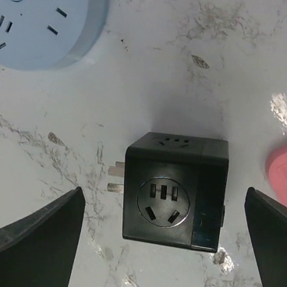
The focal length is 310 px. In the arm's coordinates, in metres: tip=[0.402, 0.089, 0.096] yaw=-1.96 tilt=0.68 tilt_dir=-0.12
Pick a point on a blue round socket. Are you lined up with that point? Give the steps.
Blue round socket: pixel (25, 13)
Where the gripper would land, going straight down: (173, 182)
Error right in the picture: about -0.100 m
Error up in the picture: about 0.099 m
Picture right, in the arm's axes = (cos(yaw), sin(yaw)) = (cos(-1.96), sin(-1.96)) = (-0.379, -0.925)
Picture up, in the arm's axes = (-sin(yaw), cos(yaw)) = (0.925, -0.379)
Move = error right * picture right + error up * picture up = -0.100 * (-0.379, -0.925) + 0.099 * (0.925, -0.379) = (0.129, 0.055) m
New position = tip + move = (0.402, 0.089) + (0.129, 0.055) = (0.531, 0.144) m
Length of the move = sqrt(0.129^2 + 0.055^2) = 0.140 m
Lined up (within 0.02 m)? 0.140 >= 0.02, so no
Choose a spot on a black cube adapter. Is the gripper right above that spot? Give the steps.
Black cube adapter: pixel (175, 190)
Where the gripper would land, going straight down: (173, 182)
Error right in the picture: about 0.002 m
Error up in the picture: about -0.005 m
Picture right, in the arm's axes = (cos(yaw), sin(yaw)) = (cos(-1.96), sin(-1.96)) = (-0.379, -0.925)
Picture up, in the arm's axes = (-sin(yaw), cos(yaw)) = (0.925, -0.379)
Move = error right * picture right + error up * picture up = 0.002 * (-0.379, -0.925) + (-0.005) * (0.925, -0.379) = (-0.005, 0.000) m
New position = tip + move = (0.402, 0.089) + (-0.005, 0.000) = (0.397, 0.089) m
Length of the move = sqrt((-0.005)^2 + 0.000^2) = 0.005 m
Lined up (within 0.02 m)? 0.005 < 0.02, so yes
